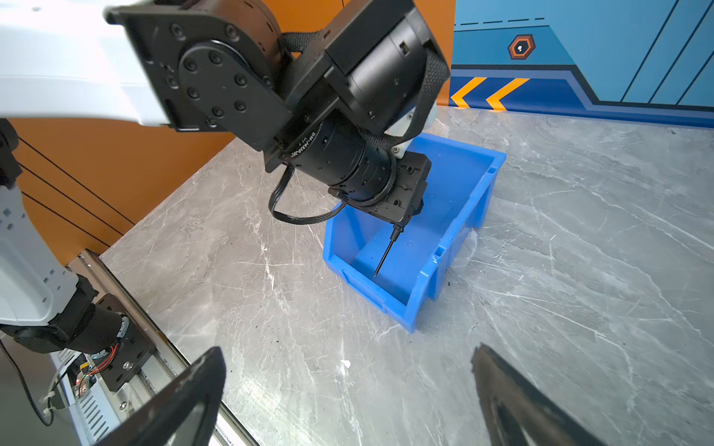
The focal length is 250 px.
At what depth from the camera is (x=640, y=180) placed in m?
0.384

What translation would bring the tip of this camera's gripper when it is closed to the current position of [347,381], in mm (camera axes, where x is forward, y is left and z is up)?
(218, 1, -143)

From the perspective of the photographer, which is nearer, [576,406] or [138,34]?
[138,34]

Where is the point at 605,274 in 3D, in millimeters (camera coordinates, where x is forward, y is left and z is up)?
(318, -327, -70)

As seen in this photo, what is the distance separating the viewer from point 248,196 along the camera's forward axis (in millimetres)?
586

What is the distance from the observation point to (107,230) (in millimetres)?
619

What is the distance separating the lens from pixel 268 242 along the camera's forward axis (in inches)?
19.05

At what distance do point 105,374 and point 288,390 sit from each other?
0.302 m

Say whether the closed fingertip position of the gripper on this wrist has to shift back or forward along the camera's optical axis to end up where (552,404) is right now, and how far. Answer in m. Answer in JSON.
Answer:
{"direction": "back", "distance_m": 0.029}

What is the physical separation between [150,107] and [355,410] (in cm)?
33.1

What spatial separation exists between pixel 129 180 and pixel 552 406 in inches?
33.23

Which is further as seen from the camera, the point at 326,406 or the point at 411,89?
the point at 326,406

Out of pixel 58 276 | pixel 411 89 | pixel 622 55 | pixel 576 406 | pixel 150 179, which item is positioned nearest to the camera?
pixel 411 89

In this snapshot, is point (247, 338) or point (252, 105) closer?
point (252, 105)

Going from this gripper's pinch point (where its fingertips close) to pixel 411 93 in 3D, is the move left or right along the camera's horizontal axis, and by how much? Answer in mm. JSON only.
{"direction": "right", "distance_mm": 38}

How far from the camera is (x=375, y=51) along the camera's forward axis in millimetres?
138

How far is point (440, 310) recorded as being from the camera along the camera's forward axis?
13.28 inches

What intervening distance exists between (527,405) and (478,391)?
0.030 meters

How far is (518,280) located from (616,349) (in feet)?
0.346

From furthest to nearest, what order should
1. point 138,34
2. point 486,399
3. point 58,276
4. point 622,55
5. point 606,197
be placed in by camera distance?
1. point 622,55
2. point 606,197
3. point 58,276
4. point 138,34
5. point 486,399

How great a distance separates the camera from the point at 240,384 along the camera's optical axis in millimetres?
339

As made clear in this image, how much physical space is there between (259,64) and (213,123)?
4.4 cm

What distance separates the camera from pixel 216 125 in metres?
0.148

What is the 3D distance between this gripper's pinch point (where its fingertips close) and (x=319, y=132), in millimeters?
124

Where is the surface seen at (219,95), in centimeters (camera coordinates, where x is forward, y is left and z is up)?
(13.0, 6.8, 5.9)

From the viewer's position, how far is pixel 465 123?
56.8 centimetres

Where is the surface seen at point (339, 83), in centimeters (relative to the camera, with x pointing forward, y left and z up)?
(14.6, 0.6, 7.2)
